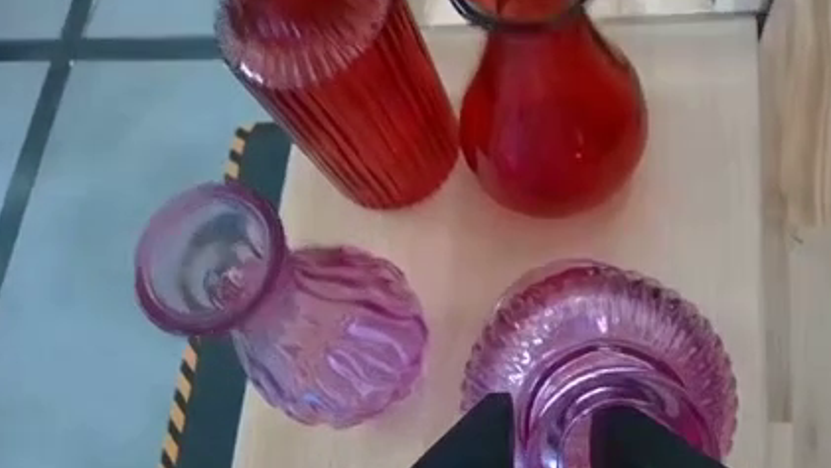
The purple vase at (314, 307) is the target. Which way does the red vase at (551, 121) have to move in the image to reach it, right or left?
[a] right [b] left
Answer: b
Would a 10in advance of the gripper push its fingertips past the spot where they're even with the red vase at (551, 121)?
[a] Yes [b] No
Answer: a
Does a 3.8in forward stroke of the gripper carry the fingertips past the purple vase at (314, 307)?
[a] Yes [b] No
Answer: a
